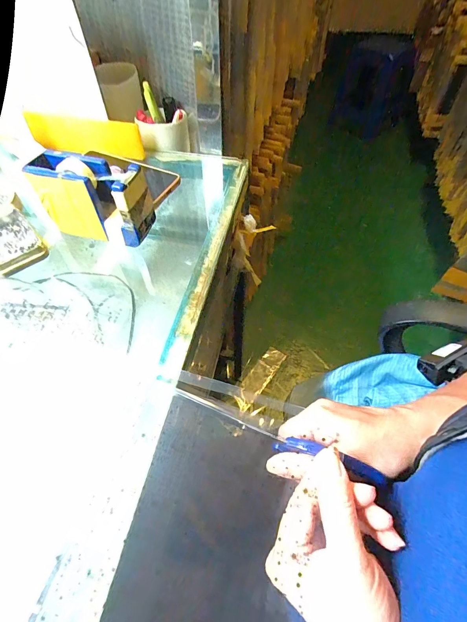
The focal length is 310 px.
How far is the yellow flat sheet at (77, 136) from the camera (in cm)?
48.3
